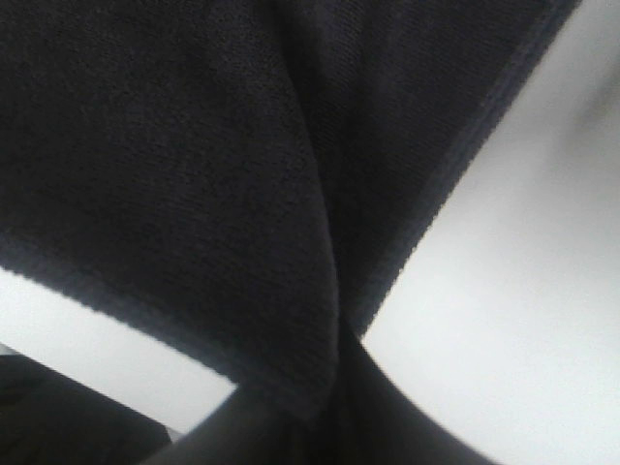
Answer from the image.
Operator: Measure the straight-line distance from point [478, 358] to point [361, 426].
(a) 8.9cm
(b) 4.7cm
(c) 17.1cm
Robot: (c) 17.1cm
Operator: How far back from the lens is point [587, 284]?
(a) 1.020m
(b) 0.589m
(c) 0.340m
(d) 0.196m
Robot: (d) 0.196m
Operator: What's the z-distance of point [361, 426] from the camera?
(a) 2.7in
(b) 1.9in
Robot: (a) 2.7in
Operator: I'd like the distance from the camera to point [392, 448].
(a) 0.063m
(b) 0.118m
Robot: (a) 0.063m
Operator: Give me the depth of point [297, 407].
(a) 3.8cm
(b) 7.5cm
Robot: (b) 7.5cm
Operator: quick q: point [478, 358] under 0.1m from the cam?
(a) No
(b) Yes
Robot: (a) No
